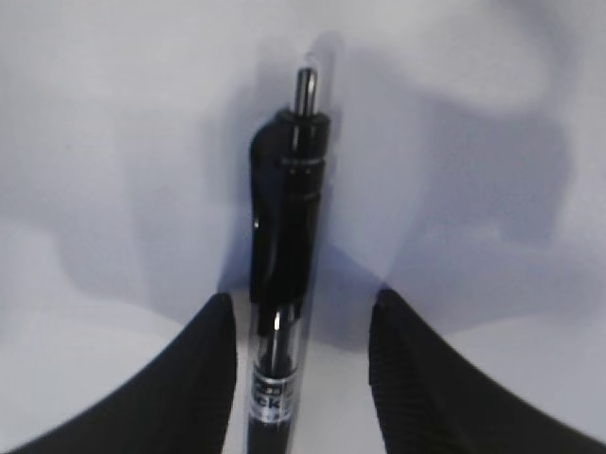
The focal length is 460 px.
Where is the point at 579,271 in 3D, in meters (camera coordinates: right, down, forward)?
(0.063, 0.014, 0.108)

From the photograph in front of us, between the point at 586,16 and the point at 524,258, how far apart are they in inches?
2.03

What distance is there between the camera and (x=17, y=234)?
4.51 inches

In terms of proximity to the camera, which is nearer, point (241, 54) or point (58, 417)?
point (241, 54)

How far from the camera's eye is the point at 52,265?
0.118 meters

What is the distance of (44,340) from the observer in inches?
5.12

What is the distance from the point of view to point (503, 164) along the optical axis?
9.8 centimetres

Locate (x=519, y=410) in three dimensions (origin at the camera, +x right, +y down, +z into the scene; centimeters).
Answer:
(3.2, 3.0, 6.9)

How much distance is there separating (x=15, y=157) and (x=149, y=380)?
6.2 cm

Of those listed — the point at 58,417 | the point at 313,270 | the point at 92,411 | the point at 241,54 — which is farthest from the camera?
the point at 58,417

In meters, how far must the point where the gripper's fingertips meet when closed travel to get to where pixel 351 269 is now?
0.019

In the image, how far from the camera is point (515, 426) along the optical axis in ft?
0.211

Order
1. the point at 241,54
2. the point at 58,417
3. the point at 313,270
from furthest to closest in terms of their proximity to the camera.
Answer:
1. the point at 58,417
2. the point at 313,270
3. the point at 241,54

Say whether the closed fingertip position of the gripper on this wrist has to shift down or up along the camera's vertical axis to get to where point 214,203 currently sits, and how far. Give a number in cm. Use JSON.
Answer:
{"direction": "up", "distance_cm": 2.7}

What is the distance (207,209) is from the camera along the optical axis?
4.24 inches

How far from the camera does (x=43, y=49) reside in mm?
94

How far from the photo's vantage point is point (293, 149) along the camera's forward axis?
91 mm

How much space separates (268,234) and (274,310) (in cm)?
2.0

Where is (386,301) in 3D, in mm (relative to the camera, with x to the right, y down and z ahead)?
(19, 22, 110)

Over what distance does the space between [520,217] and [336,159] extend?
0.140ft

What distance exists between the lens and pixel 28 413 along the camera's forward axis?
14.5cm

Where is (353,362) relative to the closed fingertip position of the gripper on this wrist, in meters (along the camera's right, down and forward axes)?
(0.014, 0.016, 0.004)

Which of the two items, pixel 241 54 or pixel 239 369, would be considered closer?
pixel 241 54

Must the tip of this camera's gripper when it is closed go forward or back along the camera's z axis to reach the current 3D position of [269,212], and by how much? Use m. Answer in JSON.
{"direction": "back", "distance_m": 0.024}

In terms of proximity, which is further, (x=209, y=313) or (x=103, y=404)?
(x=209, y=313)

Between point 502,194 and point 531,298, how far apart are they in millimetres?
29
